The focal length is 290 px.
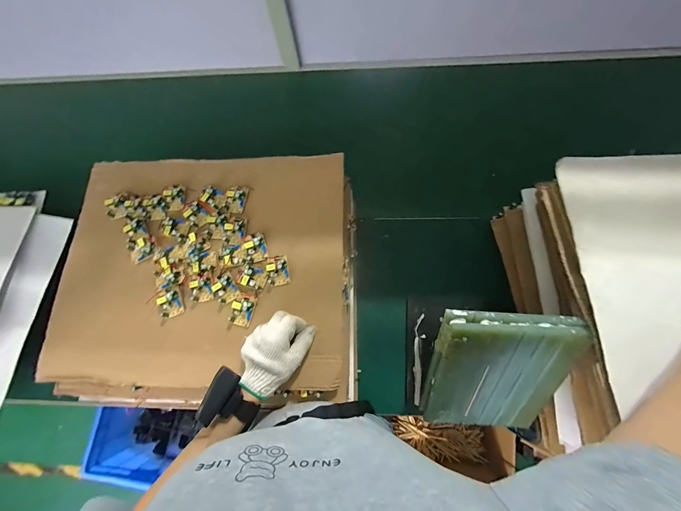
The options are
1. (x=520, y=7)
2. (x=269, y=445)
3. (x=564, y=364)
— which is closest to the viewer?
(x=269, y=445)

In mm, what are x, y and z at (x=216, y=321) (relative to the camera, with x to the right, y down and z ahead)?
(-212, 113, 499)

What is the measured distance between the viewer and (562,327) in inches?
14.56

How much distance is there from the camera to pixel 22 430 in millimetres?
1224

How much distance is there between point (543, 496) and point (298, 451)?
19.4cm

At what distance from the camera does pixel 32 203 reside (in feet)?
2.100

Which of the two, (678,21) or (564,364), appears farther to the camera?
(678,21)

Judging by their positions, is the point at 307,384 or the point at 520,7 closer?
the point at 307,384

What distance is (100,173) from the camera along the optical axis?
0.580 m

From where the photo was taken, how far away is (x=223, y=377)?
40.1 centimetres

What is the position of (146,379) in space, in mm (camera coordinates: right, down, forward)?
(-332, 213, 503)

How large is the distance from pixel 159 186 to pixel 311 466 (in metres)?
0.559

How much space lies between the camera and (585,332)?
369 millimetres

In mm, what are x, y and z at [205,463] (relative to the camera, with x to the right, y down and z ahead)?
(-121, 186, 262)

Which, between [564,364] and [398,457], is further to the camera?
[564,364]

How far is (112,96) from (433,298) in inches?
50.29

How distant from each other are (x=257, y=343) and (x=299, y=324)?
69 millimetres

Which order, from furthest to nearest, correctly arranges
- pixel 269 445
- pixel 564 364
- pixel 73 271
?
pixel 73 271 → pixel 564 364 → pixel 269 445

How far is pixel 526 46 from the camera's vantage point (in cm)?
74.5

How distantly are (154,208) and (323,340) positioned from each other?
1.305 ft

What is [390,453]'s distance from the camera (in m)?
0.259

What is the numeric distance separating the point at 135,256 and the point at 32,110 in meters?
0.798

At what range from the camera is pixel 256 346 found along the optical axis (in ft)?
1.428
